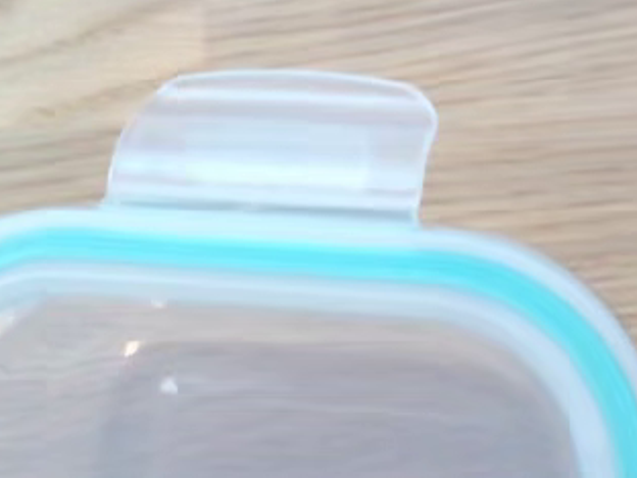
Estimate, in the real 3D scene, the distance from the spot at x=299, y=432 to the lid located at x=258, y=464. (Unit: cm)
I'd say 1.0 centimeters.
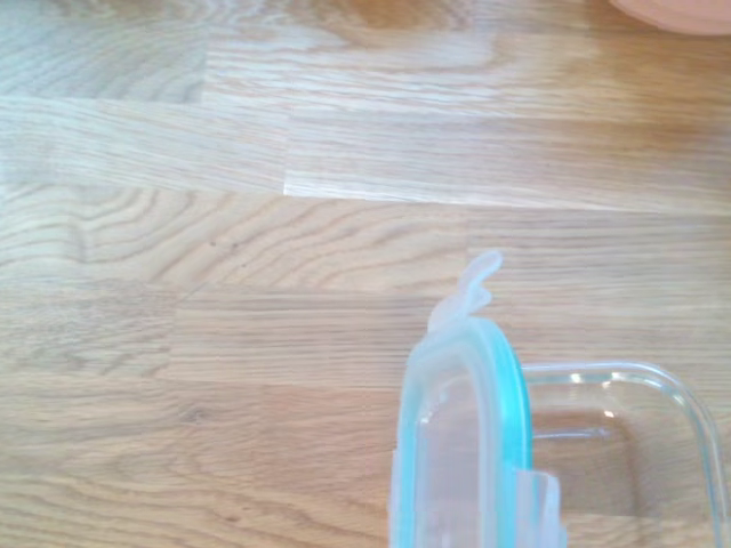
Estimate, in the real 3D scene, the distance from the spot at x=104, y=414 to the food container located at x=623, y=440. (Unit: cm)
I'd say 25.5 centimeters.
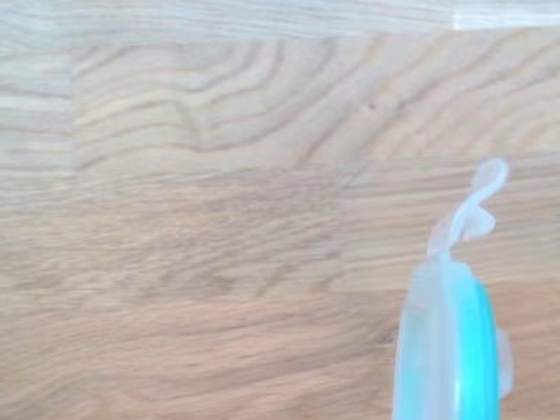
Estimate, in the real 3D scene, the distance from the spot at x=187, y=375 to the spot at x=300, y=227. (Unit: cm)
I'd say 7.0 centimeters.
